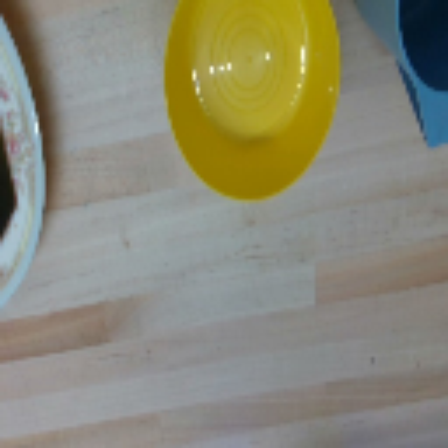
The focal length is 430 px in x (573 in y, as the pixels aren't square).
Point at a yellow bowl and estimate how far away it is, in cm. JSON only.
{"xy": [253, 85], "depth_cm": 33.0}
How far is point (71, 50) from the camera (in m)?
0.319
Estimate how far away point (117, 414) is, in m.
0.438
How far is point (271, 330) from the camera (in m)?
0.405
